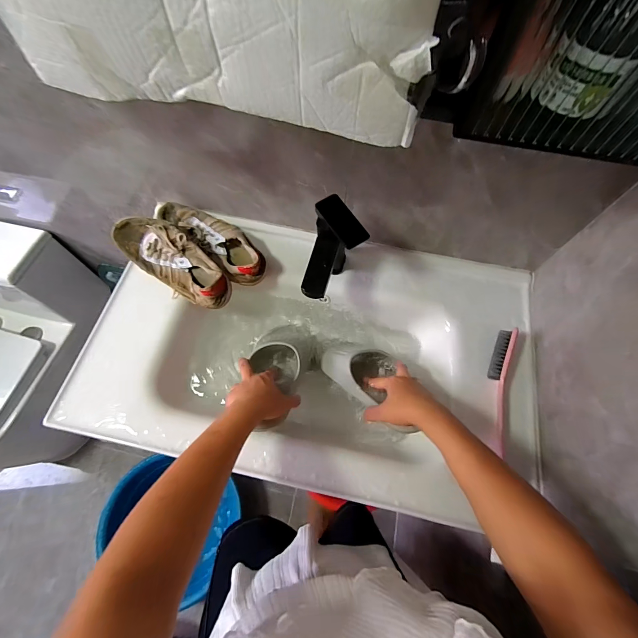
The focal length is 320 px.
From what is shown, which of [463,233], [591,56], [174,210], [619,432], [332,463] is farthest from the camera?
[174,210]

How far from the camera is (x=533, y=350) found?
0.59 metres

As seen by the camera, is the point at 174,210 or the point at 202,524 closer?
the point at 202,524

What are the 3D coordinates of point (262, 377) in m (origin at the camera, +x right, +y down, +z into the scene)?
(-0.092, 0.094, 0.519)

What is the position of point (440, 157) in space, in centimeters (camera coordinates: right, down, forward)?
(17.5, -23.3, 46.6)

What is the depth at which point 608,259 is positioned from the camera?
466 millimetres

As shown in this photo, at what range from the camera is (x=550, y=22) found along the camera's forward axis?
0.837ft

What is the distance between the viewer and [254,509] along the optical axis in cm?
136.2

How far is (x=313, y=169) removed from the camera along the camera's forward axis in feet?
1.78

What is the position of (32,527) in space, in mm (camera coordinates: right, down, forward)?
(-1086, 788, 1220)

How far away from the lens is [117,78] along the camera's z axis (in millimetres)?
342

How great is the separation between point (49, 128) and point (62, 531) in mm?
1399

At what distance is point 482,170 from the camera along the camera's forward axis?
48.1 cm

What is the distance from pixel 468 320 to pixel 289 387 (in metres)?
0.36

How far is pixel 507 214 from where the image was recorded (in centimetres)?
55.1

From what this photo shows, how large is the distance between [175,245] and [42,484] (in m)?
1.26

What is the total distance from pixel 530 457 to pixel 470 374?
0.502 feet

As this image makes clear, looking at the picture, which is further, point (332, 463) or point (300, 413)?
point (300, 413)

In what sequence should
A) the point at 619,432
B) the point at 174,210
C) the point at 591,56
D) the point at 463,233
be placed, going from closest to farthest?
the point at 591,56, the point at 619,432, the point at 463,233, the point at 174,210

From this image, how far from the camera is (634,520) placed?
0.35 metres

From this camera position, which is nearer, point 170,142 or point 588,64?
point 588,64

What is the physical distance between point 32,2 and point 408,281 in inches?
23.98

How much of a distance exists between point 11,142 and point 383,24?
83.7 cm
